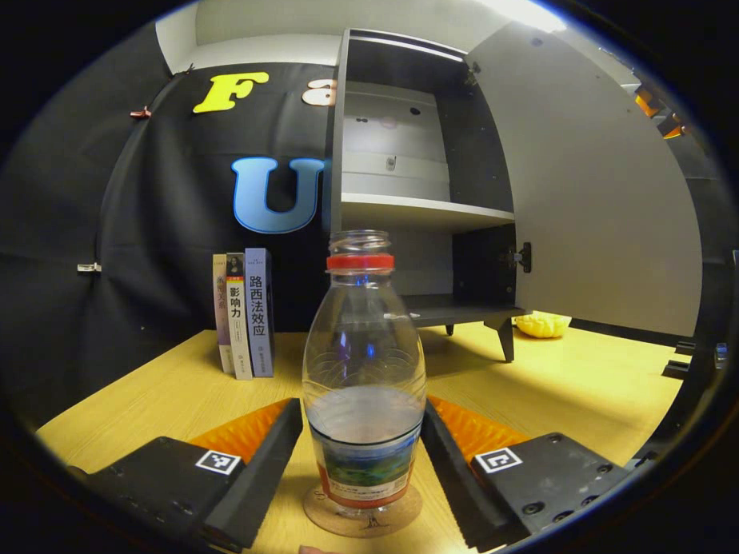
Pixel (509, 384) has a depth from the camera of 369 mm.
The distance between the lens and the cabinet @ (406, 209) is 405 mm.
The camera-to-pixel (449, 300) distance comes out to 559 mm.
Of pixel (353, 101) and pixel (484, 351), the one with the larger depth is pixel (353, 101).
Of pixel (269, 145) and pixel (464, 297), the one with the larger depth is pixel (269, 145).
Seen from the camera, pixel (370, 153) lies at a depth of 658 mm.
